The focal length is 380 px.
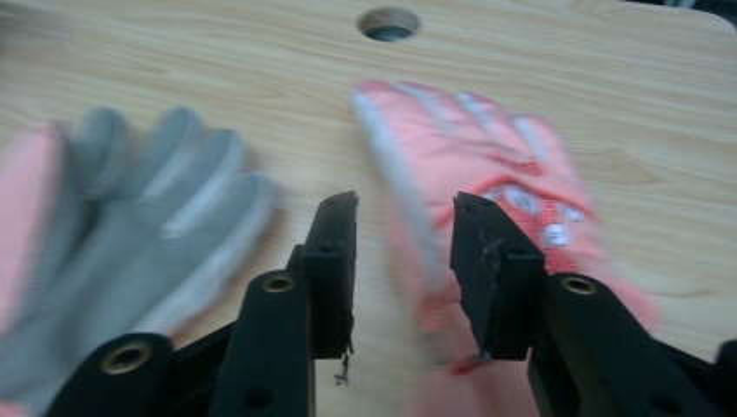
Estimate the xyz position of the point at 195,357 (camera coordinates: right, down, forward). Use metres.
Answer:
(-0.029, 0.025, 0.064)

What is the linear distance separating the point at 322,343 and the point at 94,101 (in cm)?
27.5

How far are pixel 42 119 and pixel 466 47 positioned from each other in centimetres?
29.8

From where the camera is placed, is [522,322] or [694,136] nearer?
[522,322]

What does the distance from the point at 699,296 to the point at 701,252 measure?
0.96 inches

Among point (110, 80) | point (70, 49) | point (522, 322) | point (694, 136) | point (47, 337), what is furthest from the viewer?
point (70, 49)

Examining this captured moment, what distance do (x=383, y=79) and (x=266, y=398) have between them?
0.243 m

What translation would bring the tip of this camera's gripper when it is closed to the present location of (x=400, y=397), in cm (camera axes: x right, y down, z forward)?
(0.4, 7.0, 4.0)

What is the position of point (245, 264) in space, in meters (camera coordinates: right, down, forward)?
(-0.060, 0.028, 0.187)

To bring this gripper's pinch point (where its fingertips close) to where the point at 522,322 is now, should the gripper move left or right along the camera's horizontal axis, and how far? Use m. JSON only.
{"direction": "right", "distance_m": 0.022}

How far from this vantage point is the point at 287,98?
25.5 cm

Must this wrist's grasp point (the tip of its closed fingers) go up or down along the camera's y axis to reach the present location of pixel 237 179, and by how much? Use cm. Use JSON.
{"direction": "up", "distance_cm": 2.0}

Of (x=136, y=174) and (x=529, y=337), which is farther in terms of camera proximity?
(x=136, y=174)

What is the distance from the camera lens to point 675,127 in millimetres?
229

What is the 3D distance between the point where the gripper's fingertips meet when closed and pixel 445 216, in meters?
0.035

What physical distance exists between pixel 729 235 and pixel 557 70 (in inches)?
5.54

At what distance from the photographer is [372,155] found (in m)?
0.224

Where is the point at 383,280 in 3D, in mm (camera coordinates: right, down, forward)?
(7, 35, 180)

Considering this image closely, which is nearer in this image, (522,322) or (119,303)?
(522,322)

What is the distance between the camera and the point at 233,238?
170 mm

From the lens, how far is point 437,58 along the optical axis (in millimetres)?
273

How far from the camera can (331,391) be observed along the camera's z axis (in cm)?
15.4

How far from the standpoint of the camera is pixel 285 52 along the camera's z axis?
0.925 ft

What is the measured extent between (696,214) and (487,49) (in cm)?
16.7

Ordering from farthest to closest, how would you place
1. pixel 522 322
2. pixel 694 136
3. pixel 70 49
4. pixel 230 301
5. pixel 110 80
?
1. pixel 70 49
2. pixel 110 80
3. pixel 694 136
4. pixel 230 301
5. pixel 522 322

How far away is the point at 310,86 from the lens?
0.260m

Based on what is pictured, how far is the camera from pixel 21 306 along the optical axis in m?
0.134
